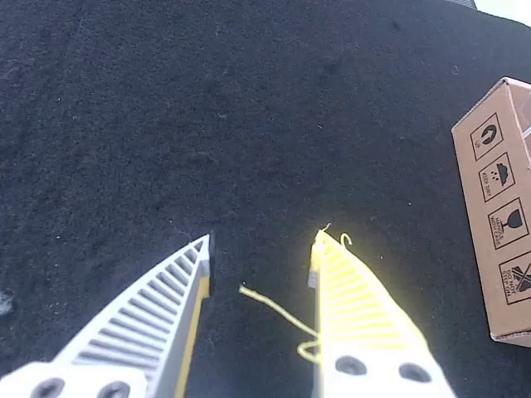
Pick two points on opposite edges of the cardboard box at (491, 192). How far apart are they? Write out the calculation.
Actual size: about 15.3 cm
Endpoints: (491, 88), (491, 337)
Size in the image = 337 - 88 = 249 px
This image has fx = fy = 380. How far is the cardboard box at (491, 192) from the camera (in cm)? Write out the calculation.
Distance = focal length * actual size / size in the image = 380 * 15.3 / 249 = 23.3 cm
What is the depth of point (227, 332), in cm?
17.9
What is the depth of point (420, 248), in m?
0.225
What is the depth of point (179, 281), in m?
0.114
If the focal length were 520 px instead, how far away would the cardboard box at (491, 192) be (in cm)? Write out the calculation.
Distance = focal length * actual size / size in the image = 520 * 15.3 / 249 = 32.0 cm
